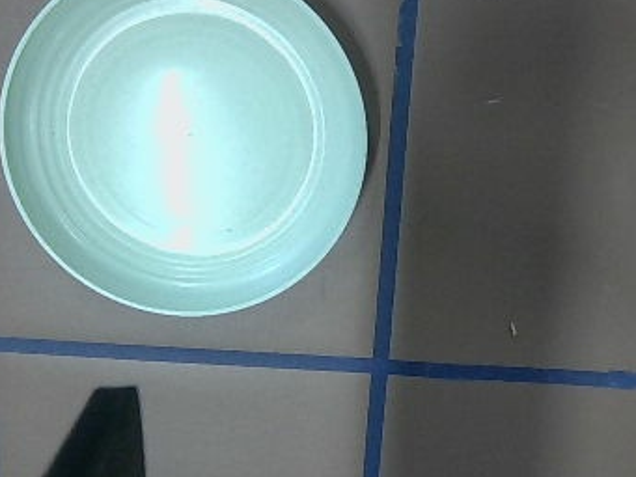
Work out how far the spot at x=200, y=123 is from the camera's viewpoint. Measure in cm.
48.7 cm.

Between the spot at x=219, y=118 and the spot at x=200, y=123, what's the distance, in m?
0.011 m.

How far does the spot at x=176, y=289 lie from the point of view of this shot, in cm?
50.5 cm.

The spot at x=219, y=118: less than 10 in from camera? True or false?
False.

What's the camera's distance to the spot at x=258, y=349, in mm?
518 mm.

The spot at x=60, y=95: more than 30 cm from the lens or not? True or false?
True.

